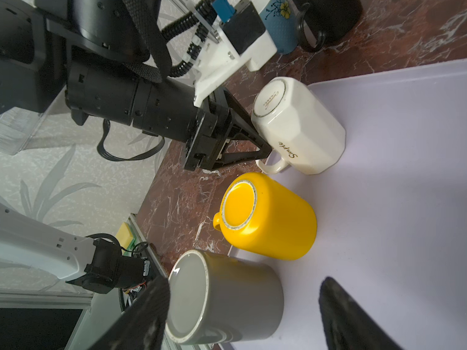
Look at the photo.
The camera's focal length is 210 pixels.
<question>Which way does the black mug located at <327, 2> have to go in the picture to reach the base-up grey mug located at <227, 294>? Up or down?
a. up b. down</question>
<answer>b</answer>
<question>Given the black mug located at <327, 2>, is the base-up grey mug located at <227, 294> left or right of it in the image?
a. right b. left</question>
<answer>b</answer>
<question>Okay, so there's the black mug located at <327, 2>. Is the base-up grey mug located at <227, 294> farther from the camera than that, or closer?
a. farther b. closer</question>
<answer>b</answer>
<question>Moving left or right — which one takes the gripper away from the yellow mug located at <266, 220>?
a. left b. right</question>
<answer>a</answer>
